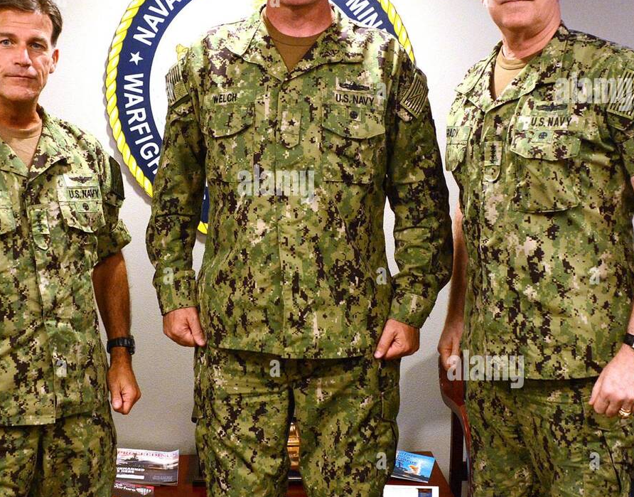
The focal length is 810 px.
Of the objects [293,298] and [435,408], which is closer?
[293,298]

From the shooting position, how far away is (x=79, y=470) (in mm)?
1929

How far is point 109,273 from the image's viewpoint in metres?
2.16

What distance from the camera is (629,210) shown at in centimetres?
190

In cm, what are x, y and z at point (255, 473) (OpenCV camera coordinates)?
(-14, 53, 191)

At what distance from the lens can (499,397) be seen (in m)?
1.95

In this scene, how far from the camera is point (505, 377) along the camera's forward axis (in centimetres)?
191

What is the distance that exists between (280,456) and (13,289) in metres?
0.74

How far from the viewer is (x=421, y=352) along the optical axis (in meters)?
3.32

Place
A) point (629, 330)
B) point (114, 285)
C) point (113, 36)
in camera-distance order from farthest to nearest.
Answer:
1. point (113, 36)
2. point (114, 285)
3. point (629, 330)

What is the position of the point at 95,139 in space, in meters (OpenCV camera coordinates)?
(-0.59, -0.29, 2.12)

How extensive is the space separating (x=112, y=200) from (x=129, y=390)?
0.50 metres

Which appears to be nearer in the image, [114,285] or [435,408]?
[114,285]

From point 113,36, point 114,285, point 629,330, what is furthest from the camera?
point 113,36

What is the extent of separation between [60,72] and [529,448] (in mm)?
2193

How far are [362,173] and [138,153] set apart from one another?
143cm

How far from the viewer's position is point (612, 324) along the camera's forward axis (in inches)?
72.3

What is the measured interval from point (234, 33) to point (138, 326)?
1.57m

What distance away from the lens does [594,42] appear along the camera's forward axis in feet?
6.12

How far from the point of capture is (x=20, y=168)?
190cm

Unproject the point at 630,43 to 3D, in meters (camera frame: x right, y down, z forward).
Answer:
(1.23, -0.81, 3.24)

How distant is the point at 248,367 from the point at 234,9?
1.69 meters

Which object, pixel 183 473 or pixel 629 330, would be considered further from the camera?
pixel 183 473
